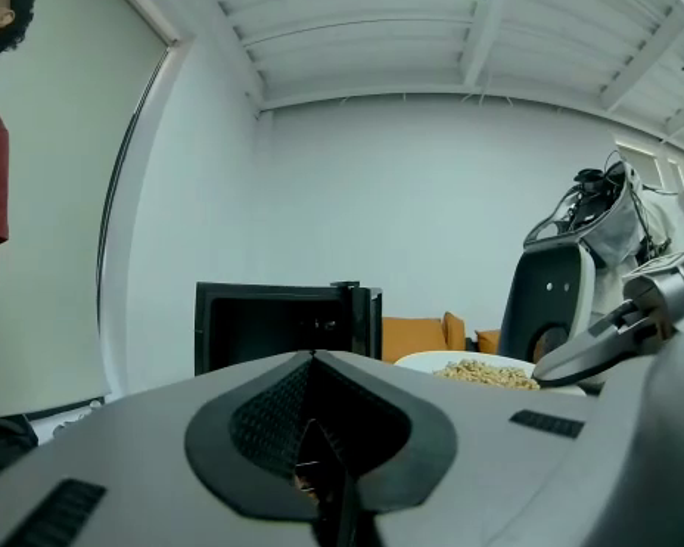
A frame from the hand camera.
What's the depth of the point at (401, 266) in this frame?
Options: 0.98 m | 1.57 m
1.57 m

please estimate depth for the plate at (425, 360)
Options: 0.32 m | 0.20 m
0.20 m

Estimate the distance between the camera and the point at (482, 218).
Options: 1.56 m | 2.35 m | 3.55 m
1.56 m

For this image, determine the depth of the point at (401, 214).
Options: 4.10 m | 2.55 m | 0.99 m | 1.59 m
1.59 m

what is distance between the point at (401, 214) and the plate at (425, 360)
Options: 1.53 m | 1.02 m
1.53 m

